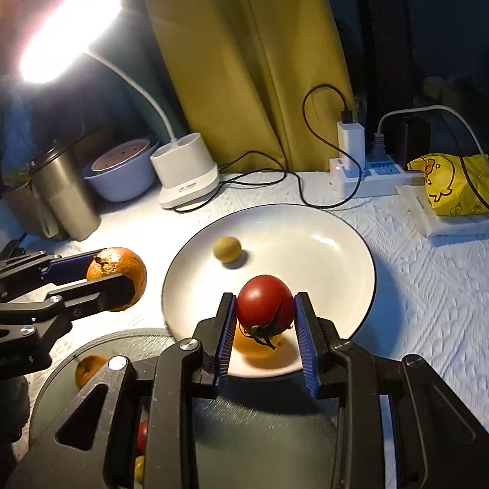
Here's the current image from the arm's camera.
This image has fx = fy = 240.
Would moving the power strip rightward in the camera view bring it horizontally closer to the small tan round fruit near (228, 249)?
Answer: No.
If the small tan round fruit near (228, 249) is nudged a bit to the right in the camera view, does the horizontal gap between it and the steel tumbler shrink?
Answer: No.
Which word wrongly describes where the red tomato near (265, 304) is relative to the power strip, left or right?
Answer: Right.
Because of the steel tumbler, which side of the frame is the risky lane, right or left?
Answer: Left.
